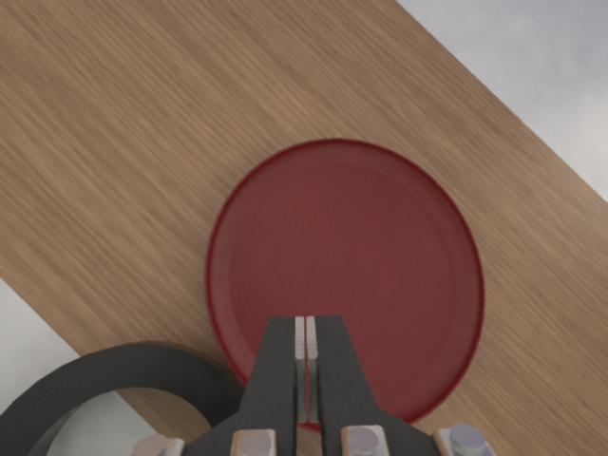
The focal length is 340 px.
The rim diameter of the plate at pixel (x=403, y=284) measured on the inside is 16.1 centimetres.
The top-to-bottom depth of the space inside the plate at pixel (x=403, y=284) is 1.0 centimetres.
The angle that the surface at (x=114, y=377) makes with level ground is 0°.
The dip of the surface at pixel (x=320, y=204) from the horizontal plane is 0°.
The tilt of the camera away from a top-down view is 20°.
